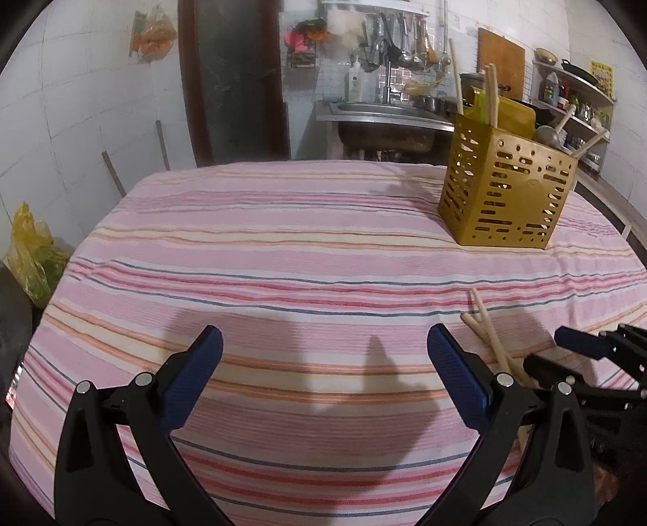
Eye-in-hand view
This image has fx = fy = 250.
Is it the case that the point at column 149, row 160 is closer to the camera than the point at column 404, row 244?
no
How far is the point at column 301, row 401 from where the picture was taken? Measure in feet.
about 0.4 ft
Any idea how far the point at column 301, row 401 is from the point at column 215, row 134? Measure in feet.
about 5.5 ft
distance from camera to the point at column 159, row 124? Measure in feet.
about 4.0 ft
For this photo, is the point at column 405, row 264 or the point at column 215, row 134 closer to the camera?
the point at column 405, row 264
